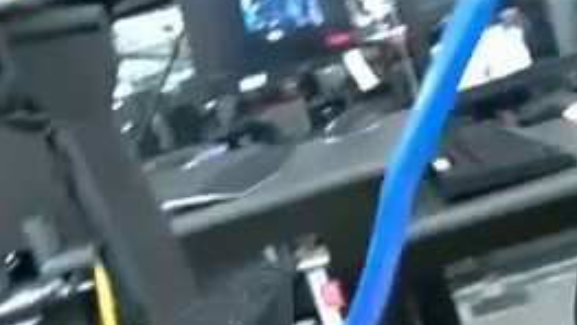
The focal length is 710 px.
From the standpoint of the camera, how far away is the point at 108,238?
0.418 meters

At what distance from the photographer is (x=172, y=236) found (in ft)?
1.439

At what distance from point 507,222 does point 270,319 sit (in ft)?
2.276

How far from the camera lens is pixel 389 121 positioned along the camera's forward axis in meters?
1.115

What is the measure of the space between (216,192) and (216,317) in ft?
2.757

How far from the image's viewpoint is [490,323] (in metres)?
2.425

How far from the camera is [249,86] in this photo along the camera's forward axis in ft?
3.008

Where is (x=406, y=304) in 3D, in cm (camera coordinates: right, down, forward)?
(13.6, 16.1, 79.4)

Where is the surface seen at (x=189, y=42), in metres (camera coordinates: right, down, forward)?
(-0.106, -0.131, 0.796)

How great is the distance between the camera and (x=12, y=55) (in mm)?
412

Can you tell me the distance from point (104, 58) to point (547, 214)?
0.495 metres

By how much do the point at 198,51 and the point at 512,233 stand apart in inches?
15.65

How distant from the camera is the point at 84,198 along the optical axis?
0.421 metres

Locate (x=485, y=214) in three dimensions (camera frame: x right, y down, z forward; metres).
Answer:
(0.212, 0.055, 0.741)

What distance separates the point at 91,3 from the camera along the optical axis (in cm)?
44.4

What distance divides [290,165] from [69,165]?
1.876 feet

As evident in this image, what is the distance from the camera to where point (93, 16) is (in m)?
0.444
